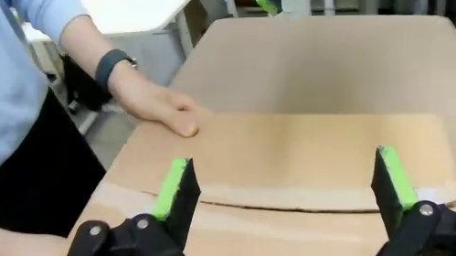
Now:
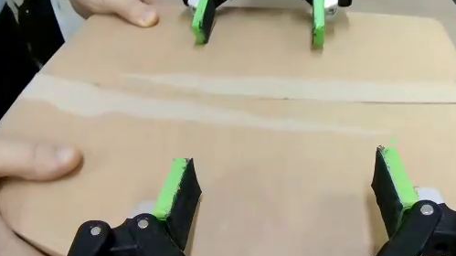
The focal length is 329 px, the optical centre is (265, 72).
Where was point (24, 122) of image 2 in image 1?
hidden
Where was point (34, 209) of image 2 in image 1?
out of view
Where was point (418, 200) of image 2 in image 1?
on the gripper
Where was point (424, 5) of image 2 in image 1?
[443, 68]
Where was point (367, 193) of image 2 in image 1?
out of view
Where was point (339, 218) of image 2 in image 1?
out of view
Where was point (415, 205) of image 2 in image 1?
on the gripper
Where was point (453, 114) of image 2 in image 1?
hidden
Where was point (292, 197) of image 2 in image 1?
out of view
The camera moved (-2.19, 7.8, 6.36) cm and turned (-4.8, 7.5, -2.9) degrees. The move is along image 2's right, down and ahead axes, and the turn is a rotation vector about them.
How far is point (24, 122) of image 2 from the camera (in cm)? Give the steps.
Same point in image 1: hidden, so can't triangulate
Estimated depth ≈ 18.3 cm
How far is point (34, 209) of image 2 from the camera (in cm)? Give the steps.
Same point in image 1: out of view, so can't triangulate
Estimated depth ≈ 13.6 cm
